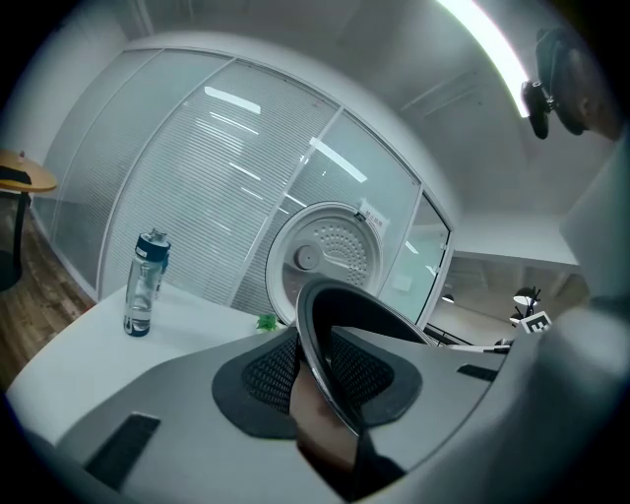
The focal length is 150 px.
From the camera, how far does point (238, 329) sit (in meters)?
0.48

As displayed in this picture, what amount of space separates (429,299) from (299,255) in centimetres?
204.8

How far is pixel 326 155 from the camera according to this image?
3.179 feet

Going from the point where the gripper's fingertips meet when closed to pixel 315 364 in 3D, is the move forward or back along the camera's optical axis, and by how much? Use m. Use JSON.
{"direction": "back", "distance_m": 0.022}

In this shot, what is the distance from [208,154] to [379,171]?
130.2 cm

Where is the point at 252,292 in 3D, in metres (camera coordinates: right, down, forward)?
(-0.389, 0.249, 0.897)

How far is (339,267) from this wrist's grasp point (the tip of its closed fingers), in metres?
0.20

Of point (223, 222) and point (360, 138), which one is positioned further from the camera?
point (360, 138)

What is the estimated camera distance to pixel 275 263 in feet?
0.76

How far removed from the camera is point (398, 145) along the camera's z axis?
1.17 m

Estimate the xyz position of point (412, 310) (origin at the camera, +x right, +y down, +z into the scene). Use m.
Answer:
(1.259, 0.717, 1.617)

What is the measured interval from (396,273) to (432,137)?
182.5 cm

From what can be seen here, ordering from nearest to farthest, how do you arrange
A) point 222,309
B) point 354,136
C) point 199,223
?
point 222,309 → point 199,223 → point 354,136

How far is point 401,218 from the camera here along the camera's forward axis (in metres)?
1.25

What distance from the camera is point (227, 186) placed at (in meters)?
0.79

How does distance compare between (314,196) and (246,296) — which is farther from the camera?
(314,196)

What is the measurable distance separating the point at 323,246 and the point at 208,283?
2.869 ft

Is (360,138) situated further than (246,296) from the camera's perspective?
Yes

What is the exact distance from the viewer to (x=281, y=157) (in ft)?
2.86

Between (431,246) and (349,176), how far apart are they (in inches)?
55.47

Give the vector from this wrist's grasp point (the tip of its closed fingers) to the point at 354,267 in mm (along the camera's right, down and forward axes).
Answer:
(82, -24, 208)

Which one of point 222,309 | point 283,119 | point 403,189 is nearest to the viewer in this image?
point 222,309

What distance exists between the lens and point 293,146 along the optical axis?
0.89 metres

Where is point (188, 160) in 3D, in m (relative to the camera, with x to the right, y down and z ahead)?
(-0.787, -0.589, 0.682)

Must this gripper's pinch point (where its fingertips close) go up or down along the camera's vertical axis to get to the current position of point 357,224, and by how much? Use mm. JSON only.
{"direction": "up", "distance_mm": 115}

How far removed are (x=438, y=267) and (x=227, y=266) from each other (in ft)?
7.58

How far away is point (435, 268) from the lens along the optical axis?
1.64 metres
